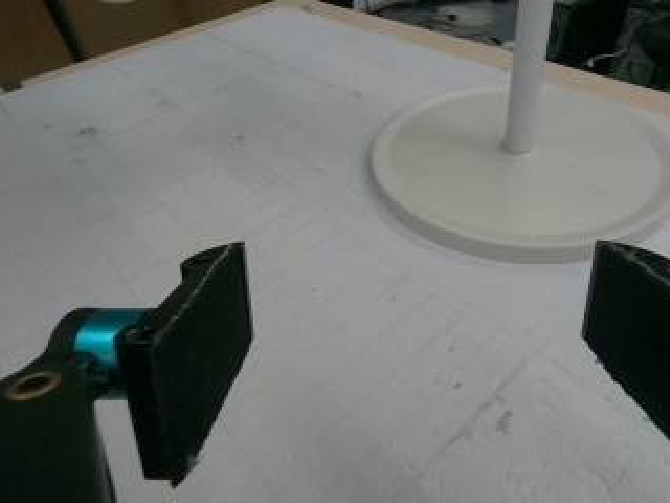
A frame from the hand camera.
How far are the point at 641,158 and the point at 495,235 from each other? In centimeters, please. approx. 13 centimeters
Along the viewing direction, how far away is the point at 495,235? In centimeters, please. approx. 25 centimeters
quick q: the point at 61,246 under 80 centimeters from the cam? yes
